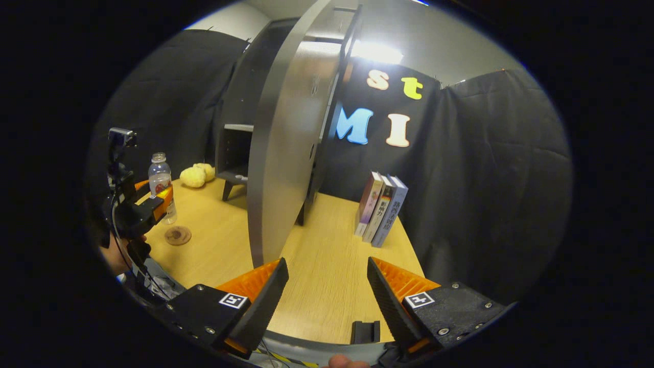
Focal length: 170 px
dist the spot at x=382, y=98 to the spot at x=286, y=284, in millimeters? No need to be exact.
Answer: 1285 mm
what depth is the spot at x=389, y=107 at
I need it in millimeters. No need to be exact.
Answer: 974 mm
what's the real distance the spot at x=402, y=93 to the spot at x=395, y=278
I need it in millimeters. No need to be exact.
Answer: 1356 mm
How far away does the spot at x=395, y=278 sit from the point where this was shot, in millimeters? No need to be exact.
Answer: 98 mm
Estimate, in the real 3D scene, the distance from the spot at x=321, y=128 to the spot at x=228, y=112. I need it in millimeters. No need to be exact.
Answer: 331 mm
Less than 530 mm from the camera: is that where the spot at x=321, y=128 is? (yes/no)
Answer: yes
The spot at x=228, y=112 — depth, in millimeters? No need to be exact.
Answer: 417 mm
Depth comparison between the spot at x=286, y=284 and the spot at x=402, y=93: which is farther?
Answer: the spot at x=402, y=93
